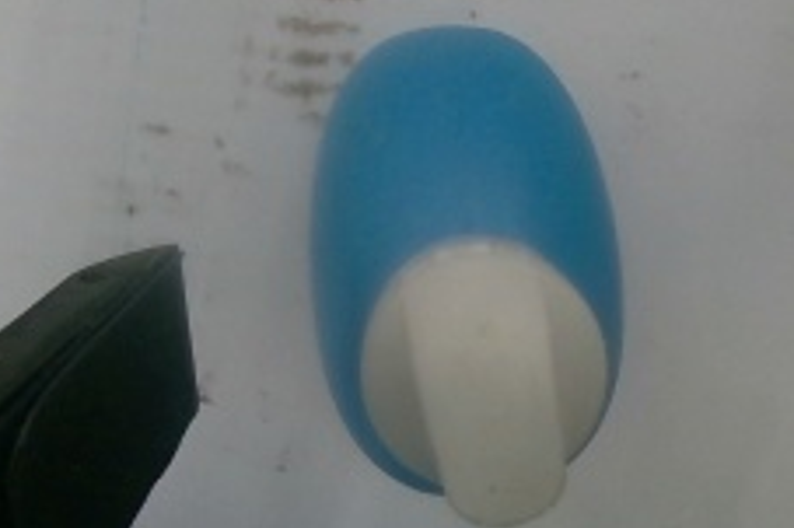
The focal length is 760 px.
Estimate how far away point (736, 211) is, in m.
0.287
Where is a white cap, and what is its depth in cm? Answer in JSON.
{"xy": [484, 347], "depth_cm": 9.4}
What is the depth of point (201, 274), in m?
0.285
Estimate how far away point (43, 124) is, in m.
0.274
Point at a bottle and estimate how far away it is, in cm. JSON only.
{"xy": [463, 222], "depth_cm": 11.3}
